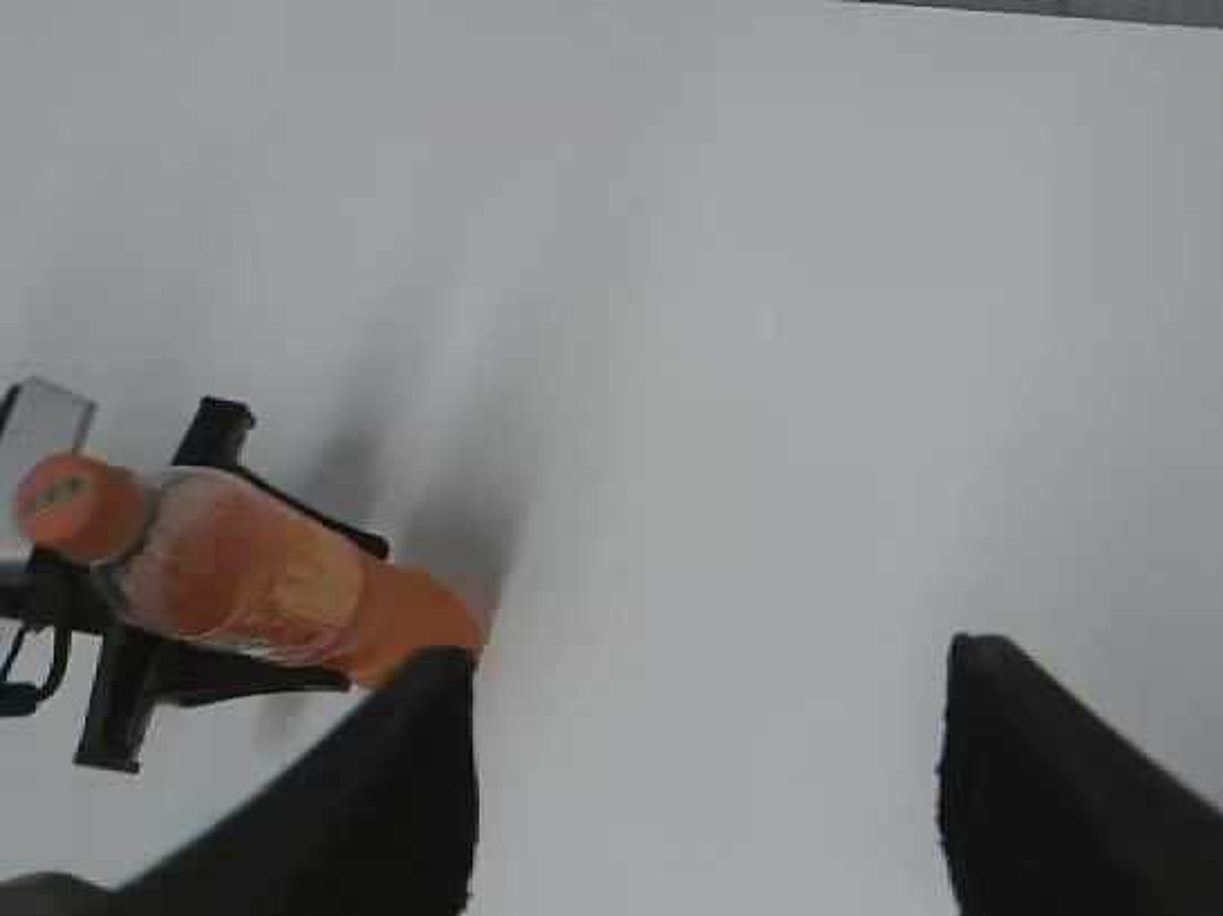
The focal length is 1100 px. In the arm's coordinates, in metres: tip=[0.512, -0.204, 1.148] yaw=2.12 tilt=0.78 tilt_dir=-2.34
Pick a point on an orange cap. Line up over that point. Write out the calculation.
Orange cap: pixel (81, 505)
Going straight down, the gripper lands at: (903, 829)
Gap right in the picture ≈ -0.226 m
Gap up in the picture ≈ 0.091 m
Picture right, in the arm's axes = (cos(yaw), sin(yaw)) = (cos(2.12), sin(2.12)) = (-0.522, 0.853)
Picture up, in the arm's axes = (-sin(yaw), cos(yaw)) = (-0.853, -0.522)
Move = gap right × picture right + gap up × picture up = -0.226 × (-0.522, 0.853) + 0.091 × (-0.853, -0.522) = (0.040, -0.240) m
Target = tip + move = (0.512, -0.204) + (0.040, -0.240) = (0.552, -0.444) m
Length of the move = √(0.040² + (-0.240)²) = 0.243 m
Lined up already (within 0.02 m)? 0.243 ≥ 0.02, so no
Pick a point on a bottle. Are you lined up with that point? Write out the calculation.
Bottle: pixel (207, 561)
Going straight down, the gripper lands at: (903, 829)
Gap right in the picture ≈ -0.215 m
Gap up in the picture ≈ 0.085 m
Picture right, in the arm's axes = (cos(yaw), sin(yaw)) = (cos(2.12), sin(2.12)) = (-0.522, 0.853)
Picture up, in the arm's axes = (-sin(yaw), cos(yaw)) = (-0.853, -0.522)
Move = gap right × picture right + gap up × picture up = -0.215 × (-0.522, 0.853) + 0.085 × (-0.853, -0.522) = (0.040, -0.228) m
Target = tip + move = (0.512, -0.204) + (0.040, -0.228) = (0.552, -0.432) m
Length of the move = √(0.040² + (-0.228)²) = 0.231 m
Lined up (within 0.02 m)? 0.231 ≥ 0.02, so no
